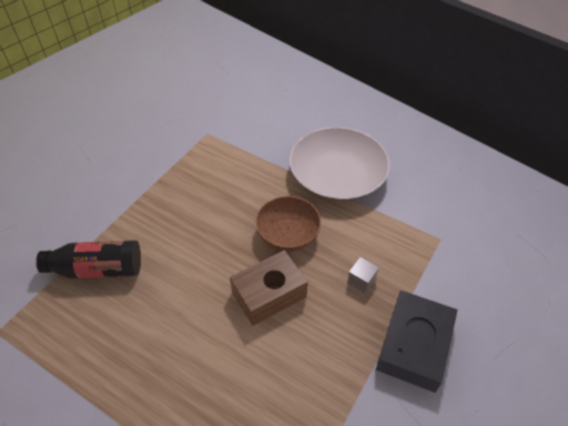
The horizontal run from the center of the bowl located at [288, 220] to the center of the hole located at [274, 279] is 104 mm.
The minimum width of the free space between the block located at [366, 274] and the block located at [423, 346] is 39 mm.
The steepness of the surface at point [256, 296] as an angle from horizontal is 0 deg.
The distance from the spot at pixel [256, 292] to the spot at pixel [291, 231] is 136 mm.
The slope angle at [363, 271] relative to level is 1 deg.
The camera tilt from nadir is 39 deg.
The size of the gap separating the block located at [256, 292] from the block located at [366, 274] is 60 mm.
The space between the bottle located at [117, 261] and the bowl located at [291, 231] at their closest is 164 mm.
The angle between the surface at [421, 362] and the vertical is 90 deg.
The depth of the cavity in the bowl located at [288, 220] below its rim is 27 mm.
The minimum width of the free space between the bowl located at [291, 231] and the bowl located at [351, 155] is 19 mm.
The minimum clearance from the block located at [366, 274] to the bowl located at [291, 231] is 68 mm.
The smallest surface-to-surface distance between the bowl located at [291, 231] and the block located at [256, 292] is 10 mm.
